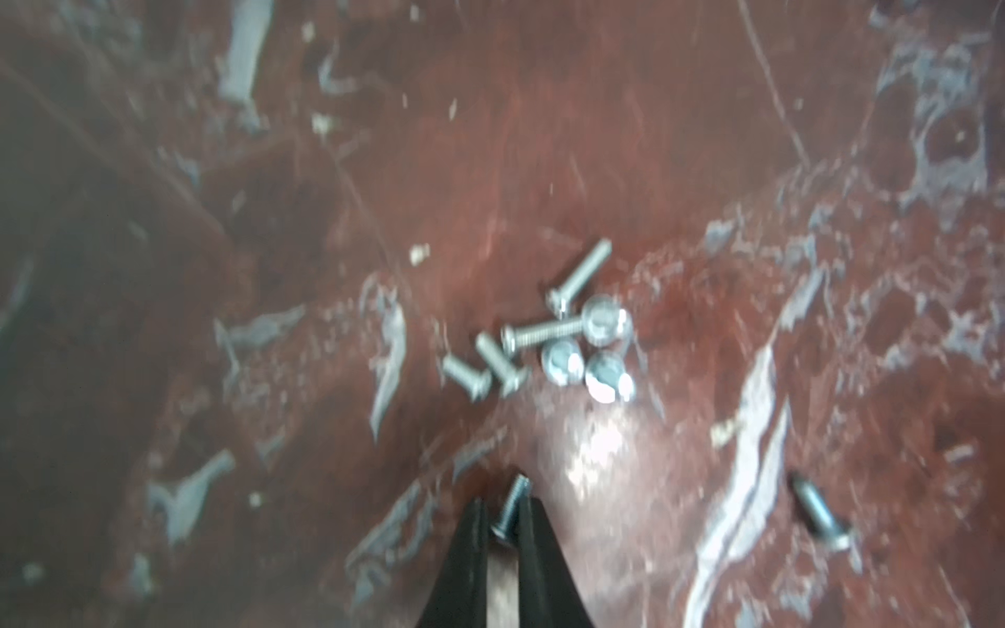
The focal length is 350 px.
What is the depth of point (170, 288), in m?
0.09
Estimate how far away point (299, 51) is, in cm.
9.2
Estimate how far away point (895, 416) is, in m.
0.11
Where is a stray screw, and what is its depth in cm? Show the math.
Position in the image: (832, 530)
Edges: (790, 479), (846, 548)
Apparent size = √((846 - 790)² + (548 - 479)²) = 89 px
True size ≈ 2.6 cm
Distance from the camera = focal length · true size / apparent size = 350 · 2.6 / 89 = 10.2 cm
